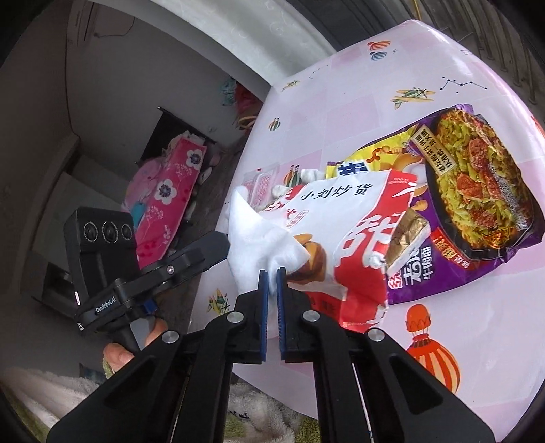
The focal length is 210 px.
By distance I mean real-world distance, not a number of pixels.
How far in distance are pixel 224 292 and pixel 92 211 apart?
0.230 meters

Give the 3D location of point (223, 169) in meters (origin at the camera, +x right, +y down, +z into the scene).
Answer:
(-0.506, -0.596, 2.151)

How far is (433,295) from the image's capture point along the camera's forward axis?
120 millimetres

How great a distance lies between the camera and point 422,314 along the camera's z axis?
0.120 meters

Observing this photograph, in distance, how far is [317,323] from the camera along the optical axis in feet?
0.244

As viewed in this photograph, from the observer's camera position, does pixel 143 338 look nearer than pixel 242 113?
Yes

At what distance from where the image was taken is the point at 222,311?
0.297m

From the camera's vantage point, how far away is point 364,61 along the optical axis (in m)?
0.315

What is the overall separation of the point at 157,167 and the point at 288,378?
260.2 cm

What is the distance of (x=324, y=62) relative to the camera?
0.454 meters

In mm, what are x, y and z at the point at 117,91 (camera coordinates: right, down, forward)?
(-1776, -1543, 1538)

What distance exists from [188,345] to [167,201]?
2.094 meters

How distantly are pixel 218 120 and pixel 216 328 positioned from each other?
2.242 meters

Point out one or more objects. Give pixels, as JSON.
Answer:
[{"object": "purple noodle bag", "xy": [477, 191]}]

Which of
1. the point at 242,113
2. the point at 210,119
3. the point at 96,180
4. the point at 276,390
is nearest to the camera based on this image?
the point at 276,390

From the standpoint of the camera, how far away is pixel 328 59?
17.68 inches

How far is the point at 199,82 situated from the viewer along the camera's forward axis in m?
1.497

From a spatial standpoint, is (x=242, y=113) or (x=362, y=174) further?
(x=242, y=113)
